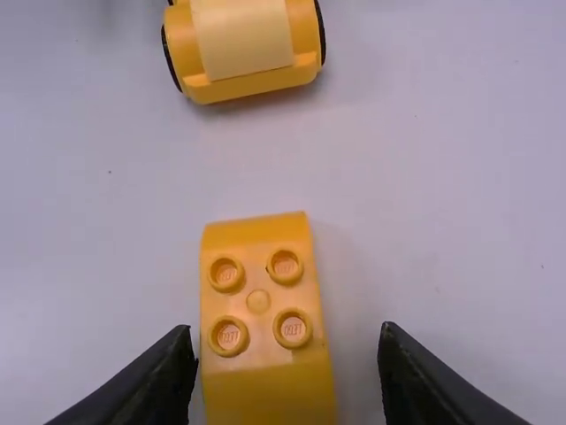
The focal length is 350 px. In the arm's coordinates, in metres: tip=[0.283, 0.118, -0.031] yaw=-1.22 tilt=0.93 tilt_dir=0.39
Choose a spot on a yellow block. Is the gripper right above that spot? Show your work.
Yellow block: pixel (266, 369)
Spot straight below the gripper: (286, 343)
Gap right in the image ≈ -0.004 m
Gap up in the image ≈ -0.007 m
Image right, in the arm's axes = (cos(yaw), sin(yaw)) = (cos(-1.22), sin(-1.22)) = (0.344, -0.939)
Image up, in the arm's axes = (-sin(yaw), cos(yaw)) = (0.939, 0.344)
Move = gap right × image right + gap up × image up = -0.004 × (0.344, -0.939) + (-0.007) × (0.939, 0.344) = (-0.008, 0.001) m
Goal = tip + move = (0.283, 0.118) + (-0.008, 0.001) = (0.275, 0.119) m
Length of the move = √((-0.008)² + 0.001²) = 0.008 m
Lined up (within 0.02 m)? 0.008 < 0.02, so yes
